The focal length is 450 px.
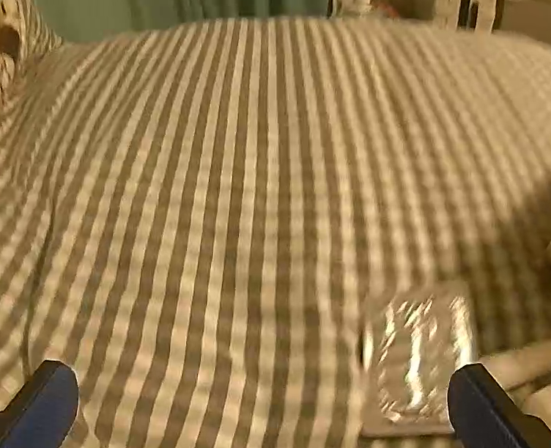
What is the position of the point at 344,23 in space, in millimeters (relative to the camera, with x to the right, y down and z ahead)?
(94, -268, 560)

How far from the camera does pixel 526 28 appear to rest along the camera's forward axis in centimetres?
156.2

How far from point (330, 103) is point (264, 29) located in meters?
0.21

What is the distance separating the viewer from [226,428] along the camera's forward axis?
0.740 feet

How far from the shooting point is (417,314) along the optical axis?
0.27 meters

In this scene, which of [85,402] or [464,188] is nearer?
[85,402]

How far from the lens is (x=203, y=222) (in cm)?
32.7

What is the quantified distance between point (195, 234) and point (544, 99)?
40.4 centimetres

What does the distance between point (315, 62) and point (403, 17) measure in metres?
1.65

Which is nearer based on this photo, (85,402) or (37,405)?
(37,405)

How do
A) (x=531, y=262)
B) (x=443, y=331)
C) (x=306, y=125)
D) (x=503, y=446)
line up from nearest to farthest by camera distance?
(x=503, y=446) → (x=443, y=331) → (x=531, y=262) → (x=306, y=125)

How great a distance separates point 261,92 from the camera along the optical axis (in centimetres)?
44.1

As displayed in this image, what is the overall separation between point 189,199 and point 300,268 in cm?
10.4

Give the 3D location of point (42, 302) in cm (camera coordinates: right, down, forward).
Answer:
(-15.3, 5.1, 26.5)

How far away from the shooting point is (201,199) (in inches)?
13.42

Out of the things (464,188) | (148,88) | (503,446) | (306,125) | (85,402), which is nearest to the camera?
(503,446)

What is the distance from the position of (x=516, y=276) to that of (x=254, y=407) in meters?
0.20

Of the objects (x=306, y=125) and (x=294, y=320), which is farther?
(x=306, y=125)

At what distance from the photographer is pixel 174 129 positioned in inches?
15.82

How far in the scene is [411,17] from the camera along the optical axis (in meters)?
1.82

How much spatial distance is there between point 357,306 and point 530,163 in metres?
0.22

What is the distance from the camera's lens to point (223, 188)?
13.68 inches

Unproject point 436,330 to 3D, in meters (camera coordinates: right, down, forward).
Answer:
(0.097, 0.063, 0.254)
